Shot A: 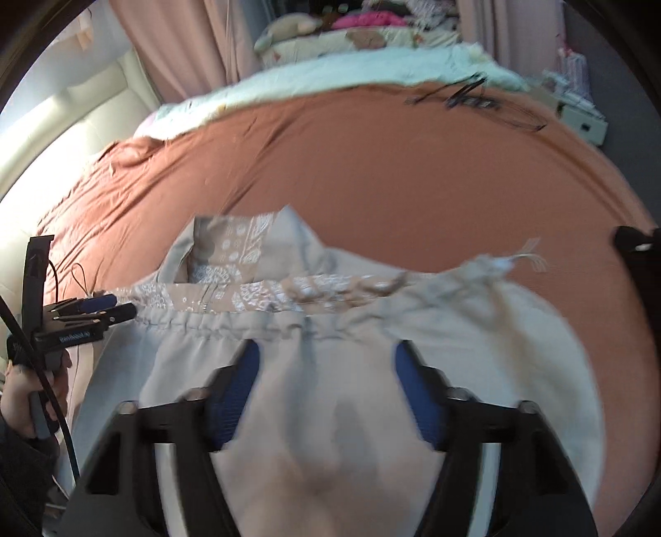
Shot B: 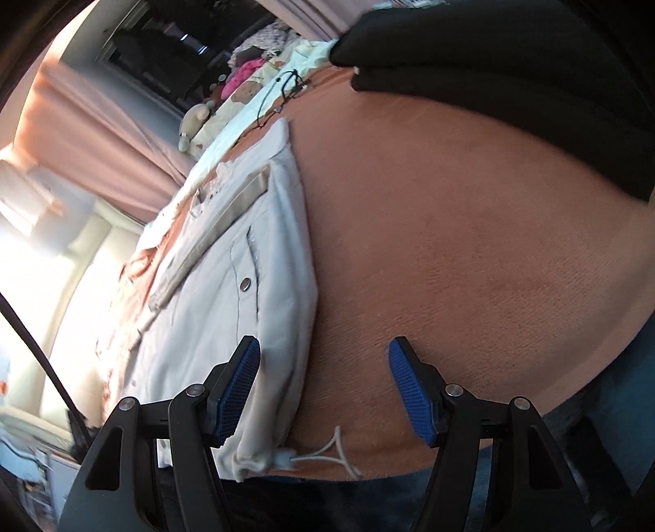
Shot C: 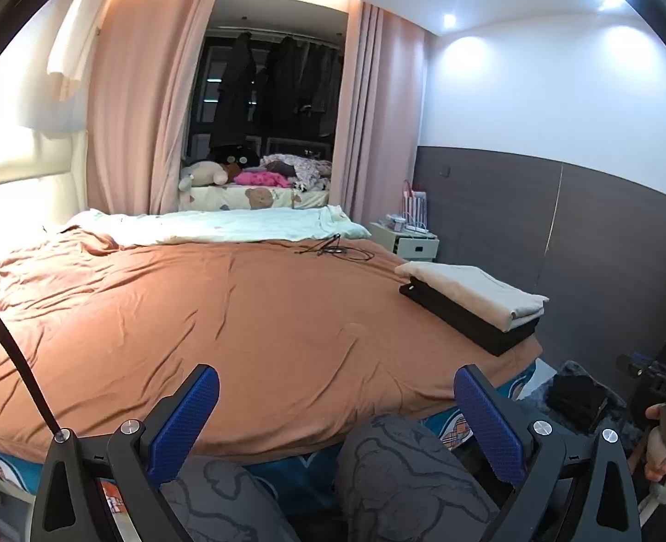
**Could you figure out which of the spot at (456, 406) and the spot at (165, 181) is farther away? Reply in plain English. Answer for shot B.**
Of the spot at (456, 406) and the spot at (165, 181), the more remote from the camera is the spot at (165, 181).

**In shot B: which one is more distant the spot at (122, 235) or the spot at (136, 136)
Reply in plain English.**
Looking at the spot at (122, 235) and the spot at (136, 136), the one further back is the spot at (122, 235).

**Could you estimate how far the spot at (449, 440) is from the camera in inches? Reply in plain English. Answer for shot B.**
The spot at (449, 440) appears at a camera distance of 2.0 in.

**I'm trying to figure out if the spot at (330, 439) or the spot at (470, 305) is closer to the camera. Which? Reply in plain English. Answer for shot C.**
Of the spot at (330, 439) and the spot at (470, 305), the lower depth value goes to the spot at (330, 439).

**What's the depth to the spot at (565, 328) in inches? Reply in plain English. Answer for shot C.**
The photo places the spot at (565, 328) at a depth of 45.9 in.

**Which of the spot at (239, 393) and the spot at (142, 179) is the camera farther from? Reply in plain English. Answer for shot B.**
When the spot at (239, 393) and the spot at (142, 179) are compared by camera distance, the farther is the spot at (142, 179).

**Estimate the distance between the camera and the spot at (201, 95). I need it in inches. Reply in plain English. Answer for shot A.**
The distance between the camera and the spot at (201, 95) comes out to 39.4 in.

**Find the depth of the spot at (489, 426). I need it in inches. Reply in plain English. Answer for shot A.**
The distance from the camera to the spot at (489, 426) is 2.3 in.

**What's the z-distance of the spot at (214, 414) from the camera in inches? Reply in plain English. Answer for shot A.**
The camera is separated from the spot at (214, 414) by 2.6 in.

